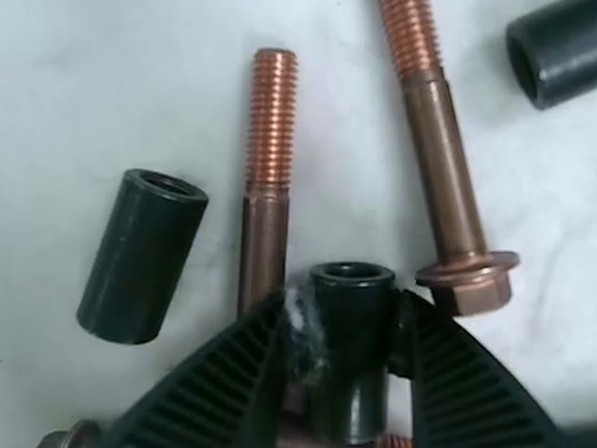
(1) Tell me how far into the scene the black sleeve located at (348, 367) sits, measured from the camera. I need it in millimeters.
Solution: 116
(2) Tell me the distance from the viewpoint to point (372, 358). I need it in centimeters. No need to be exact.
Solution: 12
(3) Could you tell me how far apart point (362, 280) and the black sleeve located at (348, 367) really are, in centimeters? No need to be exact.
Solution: 2
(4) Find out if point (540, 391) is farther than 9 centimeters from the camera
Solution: Yes.
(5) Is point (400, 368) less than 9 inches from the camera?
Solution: Yes.
